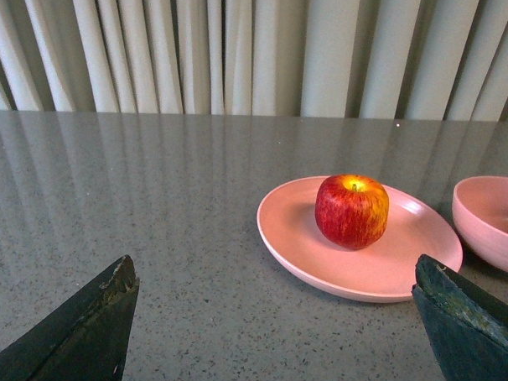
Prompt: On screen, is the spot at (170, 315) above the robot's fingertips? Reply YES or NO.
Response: NO.

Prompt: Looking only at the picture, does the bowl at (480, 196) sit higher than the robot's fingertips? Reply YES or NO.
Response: YES.

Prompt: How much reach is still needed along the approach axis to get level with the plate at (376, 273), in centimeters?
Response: Approx. 15.1 centimeters.

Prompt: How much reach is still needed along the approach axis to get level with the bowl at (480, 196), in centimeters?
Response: Approx. 23.9 centimeters.

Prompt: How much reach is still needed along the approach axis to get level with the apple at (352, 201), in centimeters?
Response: Approx. 17.9 centimeters.

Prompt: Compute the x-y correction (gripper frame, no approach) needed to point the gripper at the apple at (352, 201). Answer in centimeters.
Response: In gripper coordinates, pointing the fingers straight at the apple at (352, 201) calls for a shift of 9.4 centimeters to the right and 9.2 centimeters down.

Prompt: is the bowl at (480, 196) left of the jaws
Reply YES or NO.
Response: NO

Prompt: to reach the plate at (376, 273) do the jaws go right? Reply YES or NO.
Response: YES

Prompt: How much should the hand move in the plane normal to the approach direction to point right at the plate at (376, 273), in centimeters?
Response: It's 11.9 centimeters to the right and 15.2 centimeters down in the gripper's frame.

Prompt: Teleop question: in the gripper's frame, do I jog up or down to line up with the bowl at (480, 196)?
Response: In the tool frame, the vertical direction toward the bowl at (480, 196) is down.

